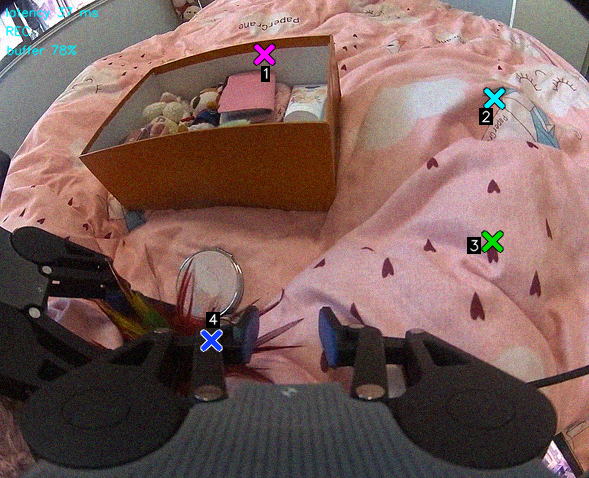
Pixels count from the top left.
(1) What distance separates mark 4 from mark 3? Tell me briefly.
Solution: My estimate is 0.167 m.
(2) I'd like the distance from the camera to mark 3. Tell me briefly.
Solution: Mark 3 sits about 0.140 m away.
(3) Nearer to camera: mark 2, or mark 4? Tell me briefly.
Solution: I'd say mark 4.
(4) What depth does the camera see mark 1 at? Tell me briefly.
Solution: I'd say 0.328 m.
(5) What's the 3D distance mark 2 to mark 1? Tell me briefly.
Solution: The distance is about 0.309 m.
